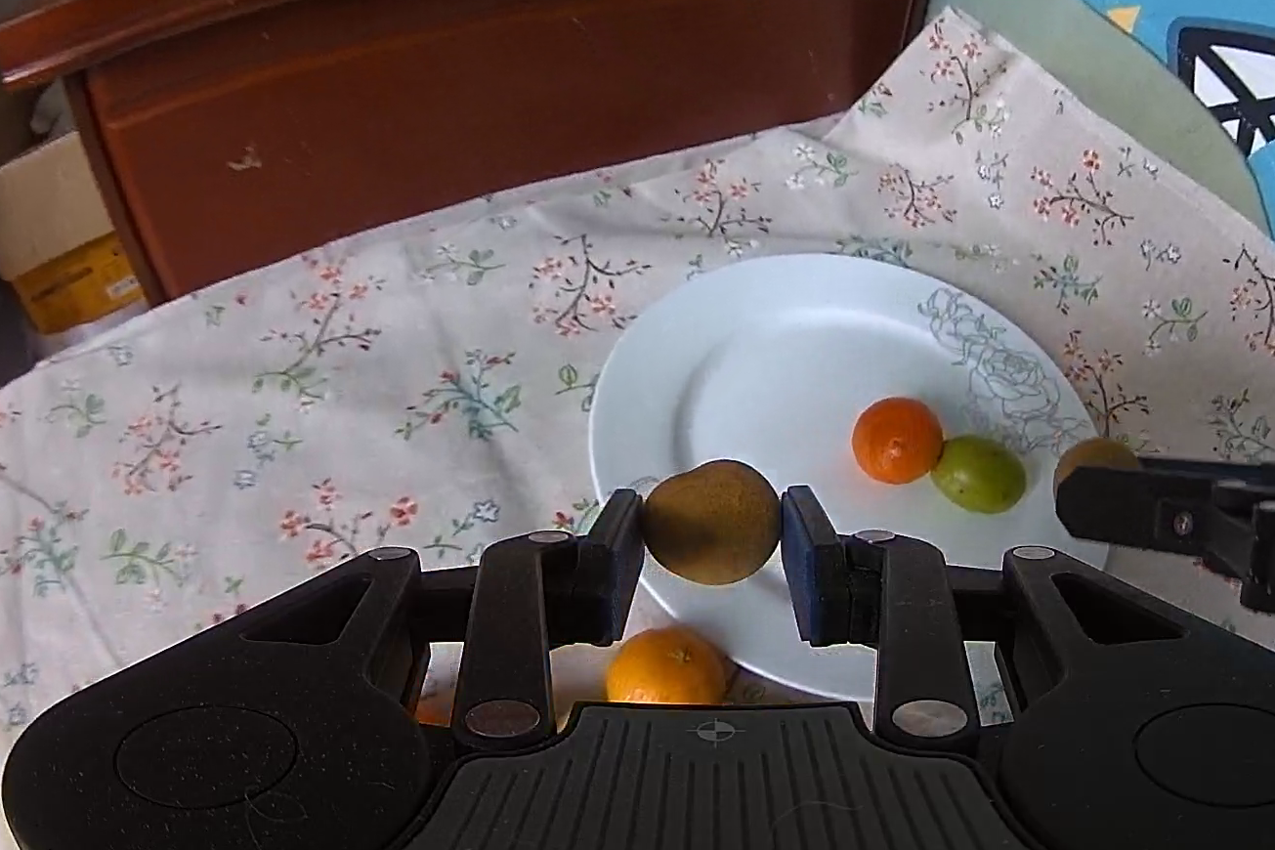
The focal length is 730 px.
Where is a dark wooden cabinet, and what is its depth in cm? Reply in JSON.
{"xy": [483, 45], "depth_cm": 28.9}
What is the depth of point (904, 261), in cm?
35.4
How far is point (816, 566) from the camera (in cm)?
10.9
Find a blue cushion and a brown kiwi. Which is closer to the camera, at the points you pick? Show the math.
Blue cushion: at (1253, 26), depth ≈ 24.7 cm
Brown kiwi: at (710, 519), depth ≈ 14.2 cm
Depths: 14.2 < 24.7
Closer: brown kiwi
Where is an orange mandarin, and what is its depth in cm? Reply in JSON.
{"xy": [898, 440], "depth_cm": 25.1}
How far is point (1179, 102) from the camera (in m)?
0.295
